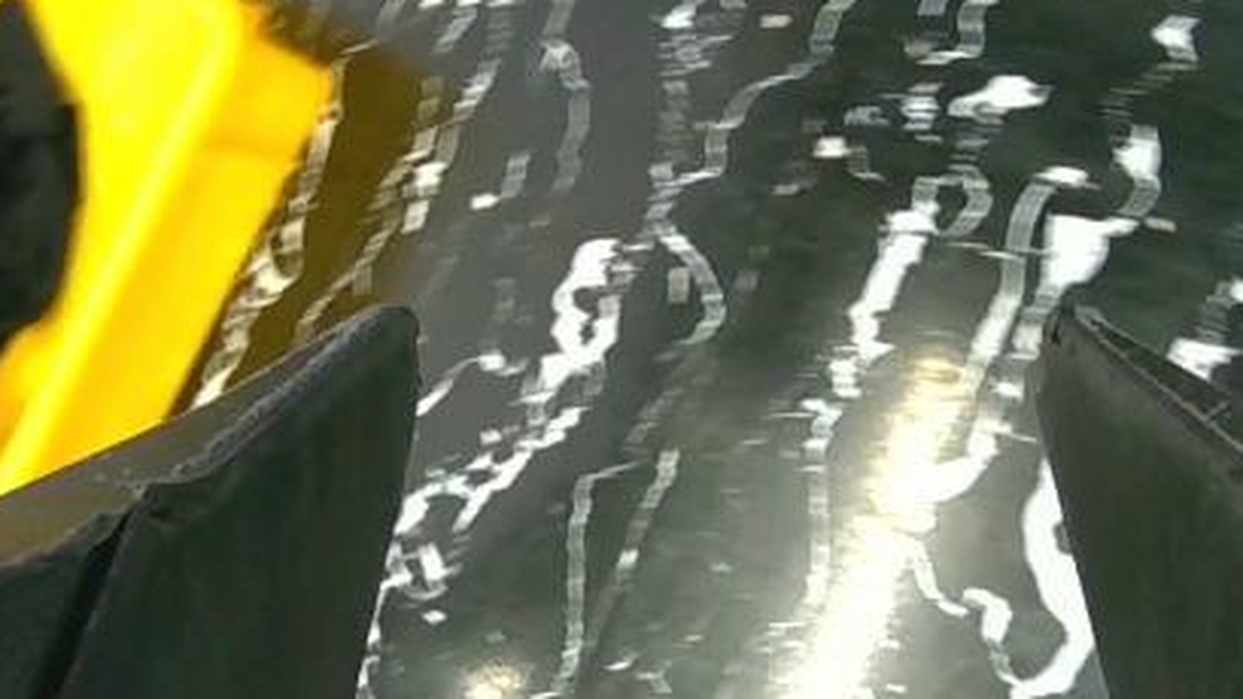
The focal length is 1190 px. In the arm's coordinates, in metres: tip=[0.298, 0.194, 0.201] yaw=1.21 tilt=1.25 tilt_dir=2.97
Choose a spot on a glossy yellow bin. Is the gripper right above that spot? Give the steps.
Glossy yellow bin: pixel (196, 110)
Spot straight below the gripper: (1093, 463)
Offset right in the picture ≈ -0.286 m
Offset up in the picture ≈ 0.134 m
Picture right, in the arm's axes = (cos(yaw), sin(yaw)) = (cos(1.21), sin(1.21)) = (0.353, 0.936)
Picture up, in the arm's axes = (-sin(yaw), cos(yaw)) = (-0.936, 0.353)
Move = offset right × picture right + offset up × picture up = -0.286 × (0.353, 0.936) + 0.134 × (-0.936, 0.353) = (-0.226, -0.220) m
New position = tip + move = (0.298, 0.194) + (-0.226, -0.220) = (0.072, -0.026) m
Length of the move = √((-0.226)² + (-0.220)²) = 0.315 m
Lined up (within 0.02 m)? 0.315 ≥ 0.02, so no
